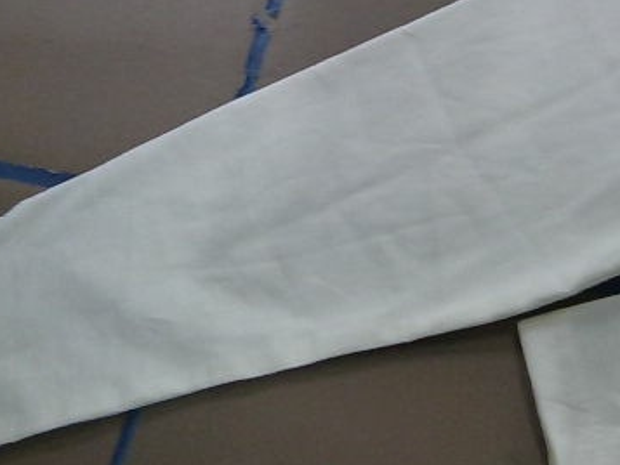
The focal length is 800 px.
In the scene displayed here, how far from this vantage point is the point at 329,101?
0.369m

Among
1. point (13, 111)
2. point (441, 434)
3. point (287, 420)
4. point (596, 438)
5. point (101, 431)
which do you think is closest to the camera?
point (596, 438)

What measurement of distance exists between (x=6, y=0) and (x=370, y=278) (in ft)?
1.019

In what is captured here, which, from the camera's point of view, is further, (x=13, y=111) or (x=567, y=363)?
(x=13, y=111)

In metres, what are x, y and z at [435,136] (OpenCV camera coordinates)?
(0.054, -0.041, 0.340)

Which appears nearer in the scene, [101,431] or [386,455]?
[386,455]

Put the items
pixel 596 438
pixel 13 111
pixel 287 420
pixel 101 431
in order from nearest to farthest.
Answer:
pixel 596 438 → pixel 287 420 → pixel 101 431 → pixel 13 111

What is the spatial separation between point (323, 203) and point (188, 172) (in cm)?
7.7

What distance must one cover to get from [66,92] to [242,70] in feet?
0.366

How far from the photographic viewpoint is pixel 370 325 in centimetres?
32.9

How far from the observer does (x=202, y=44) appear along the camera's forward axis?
1.358 feet

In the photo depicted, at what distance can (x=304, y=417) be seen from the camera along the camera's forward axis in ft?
1.087

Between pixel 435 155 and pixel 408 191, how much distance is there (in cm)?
1.9

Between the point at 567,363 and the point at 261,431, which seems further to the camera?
the point at 261,431

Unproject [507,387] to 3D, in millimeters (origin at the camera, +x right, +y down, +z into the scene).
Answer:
(74, 58, 299)

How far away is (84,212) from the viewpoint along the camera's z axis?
414mm

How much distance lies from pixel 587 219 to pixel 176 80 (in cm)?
22.1

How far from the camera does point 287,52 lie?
0.388 metres

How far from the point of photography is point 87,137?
16.92 inches

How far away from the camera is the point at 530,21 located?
13.21 inches

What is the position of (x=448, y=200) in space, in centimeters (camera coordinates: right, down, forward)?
(5.7, -1.3, 32.9)

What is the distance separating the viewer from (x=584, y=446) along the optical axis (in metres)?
0.281

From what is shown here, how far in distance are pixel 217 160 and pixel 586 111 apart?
0.563ft
